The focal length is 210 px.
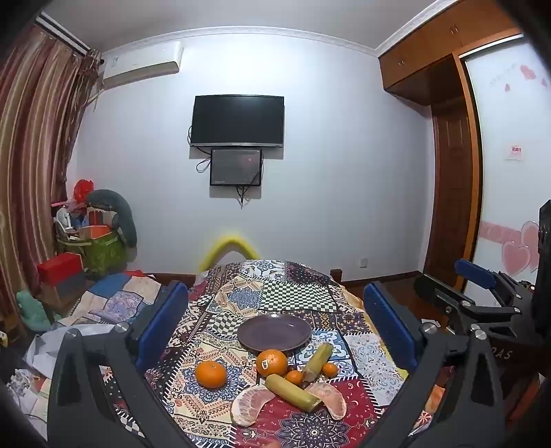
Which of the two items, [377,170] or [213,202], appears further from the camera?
[377,170]

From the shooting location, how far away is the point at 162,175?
1.54 metres

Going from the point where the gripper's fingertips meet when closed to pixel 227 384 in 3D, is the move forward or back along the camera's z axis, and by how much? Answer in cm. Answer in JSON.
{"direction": "forward", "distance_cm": 19.4}

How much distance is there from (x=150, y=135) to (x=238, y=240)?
3.891 ft

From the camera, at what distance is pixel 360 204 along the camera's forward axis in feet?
5.97

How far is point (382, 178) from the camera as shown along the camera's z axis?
1809 mm

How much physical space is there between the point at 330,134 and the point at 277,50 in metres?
0.96

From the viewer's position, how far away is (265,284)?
2.648ft

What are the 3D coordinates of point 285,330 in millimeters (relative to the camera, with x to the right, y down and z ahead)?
(26, 297, 528)

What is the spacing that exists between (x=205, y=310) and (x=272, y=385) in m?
0.36

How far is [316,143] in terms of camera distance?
1.67 metres

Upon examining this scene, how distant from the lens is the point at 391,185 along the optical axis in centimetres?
183.4

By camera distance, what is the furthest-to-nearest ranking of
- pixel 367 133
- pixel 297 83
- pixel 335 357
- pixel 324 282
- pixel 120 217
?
1. pixel 367 133
2. pixel 297 83
3. pixel 120 217
4. pixel 324 282
5. pixel 335 357

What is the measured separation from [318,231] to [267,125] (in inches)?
38.46

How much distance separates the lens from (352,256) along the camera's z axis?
1.91 m

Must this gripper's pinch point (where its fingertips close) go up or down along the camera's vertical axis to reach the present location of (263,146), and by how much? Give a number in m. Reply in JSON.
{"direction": "up", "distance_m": 0.618}

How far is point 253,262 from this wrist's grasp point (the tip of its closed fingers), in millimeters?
828

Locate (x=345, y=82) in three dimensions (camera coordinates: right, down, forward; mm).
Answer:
(653, -1311, 1605)

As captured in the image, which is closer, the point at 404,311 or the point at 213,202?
the point at 404,311

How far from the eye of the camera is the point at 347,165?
1741 mm

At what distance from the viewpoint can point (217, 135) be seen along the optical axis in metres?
1.48

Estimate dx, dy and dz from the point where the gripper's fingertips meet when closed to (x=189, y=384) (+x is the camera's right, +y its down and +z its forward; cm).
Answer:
(-16.8, 28.0, 16.4)

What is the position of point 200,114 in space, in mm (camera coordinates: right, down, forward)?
(-589, -843, 1430)

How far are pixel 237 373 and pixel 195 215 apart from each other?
4.756ft

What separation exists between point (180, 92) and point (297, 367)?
1.97 metres

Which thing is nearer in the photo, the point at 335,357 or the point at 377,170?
the point at 335,357

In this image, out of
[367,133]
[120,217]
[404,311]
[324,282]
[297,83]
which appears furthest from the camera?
[367,133]
